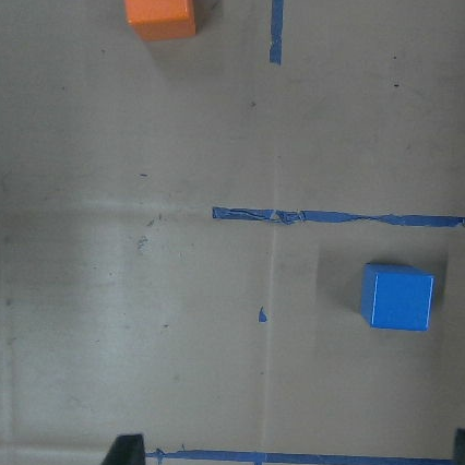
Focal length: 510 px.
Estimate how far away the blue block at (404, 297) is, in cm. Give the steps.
Real size ≈ 6.1 cm
Edges: (361, 294), (430, 299)
Size in the image = √((430 − 361)² + (299 − 294)²) = 69 px
Distance from the camera = focal length × real size ÷ size in the image = 510 × 6.1 ÷ 69 = 45.1 cm
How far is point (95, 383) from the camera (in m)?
0.494
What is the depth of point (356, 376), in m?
0.492
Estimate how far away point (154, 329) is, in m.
0.486
